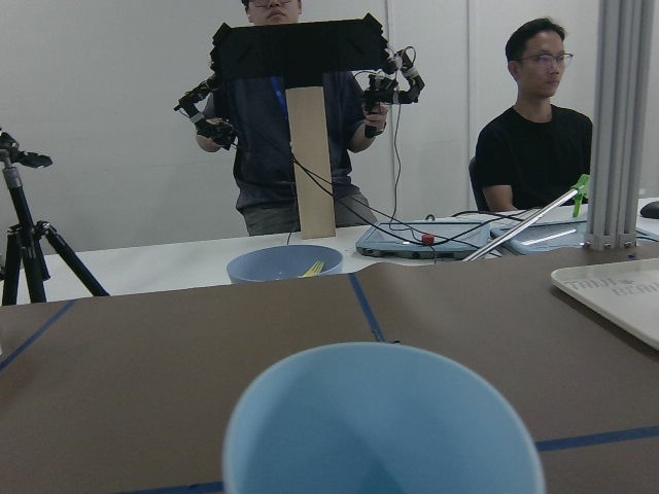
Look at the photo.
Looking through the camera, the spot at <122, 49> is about 2268 mm away.
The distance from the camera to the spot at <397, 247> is 1069 mm.
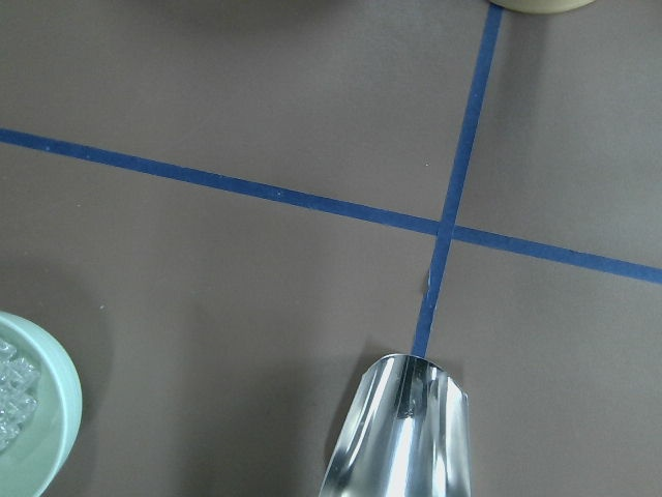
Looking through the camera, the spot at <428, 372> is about 320 mm away.
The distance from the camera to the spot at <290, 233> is 334 mm.
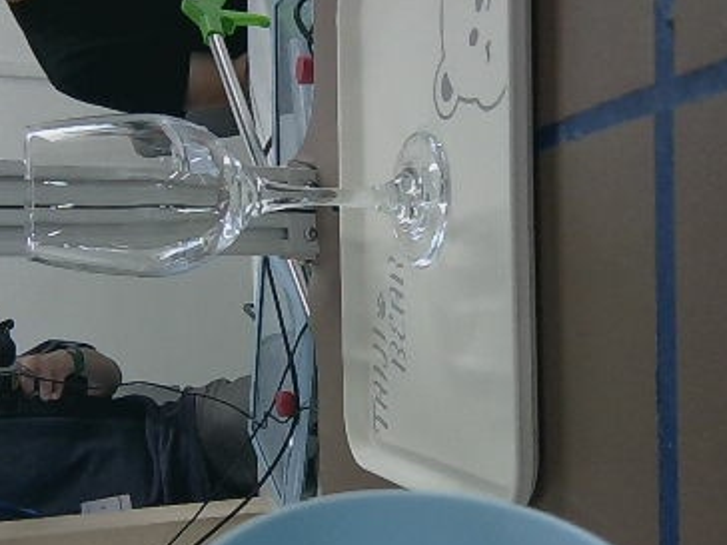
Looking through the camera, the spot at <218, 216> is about 434 mm away.
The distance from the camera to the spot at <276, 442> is 1116 mm.
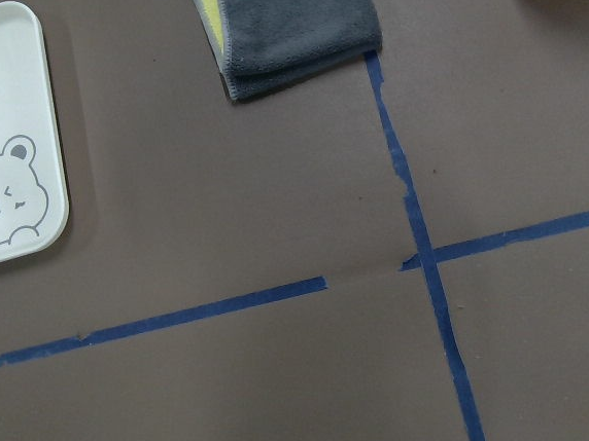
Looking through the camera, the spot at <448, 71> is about 345 mm away.
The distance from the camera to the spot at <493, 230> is 324 mm.
